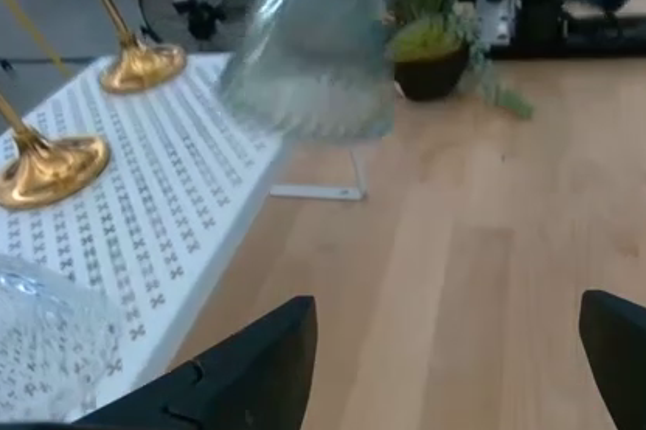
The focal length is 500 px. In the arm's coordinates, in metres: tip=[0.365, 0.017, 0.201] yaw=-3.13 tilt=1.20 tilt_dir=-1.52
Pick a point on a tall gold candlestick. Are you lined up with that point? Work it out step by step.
Tall gold candlestick: pixel (58, 165)
Spot straight below the gripper: below the picture
Offset right in the picture ~ -0.213 m
Offset up in the picture ~ 0.165 m
Picture right, in the arm's axes = (cos(yaw), sin(yaw)) = (cos(-3.13), sin(-3.13)) = (-1.000, -0.012)
Picture up, in the arm's axes = (-sin(yaw), cos(yaw)) = (0.012, -1.000)
Move = offset right * picture right + offset up * picture up = -0.213 * (-1.000, -0.012) + 0.165 * (0.012, -1.000) = (0.215, -0.162) m
Target = tip + move = (0.365, 0.017) + (0.215, -0.162) = (0.580, -0.145) m
Distance to move = sqrt(0.215**2 + (-0.162)**2) = 0.269 m
Lined up (within 0.02 m)? 0.269 >= 0.02, so no
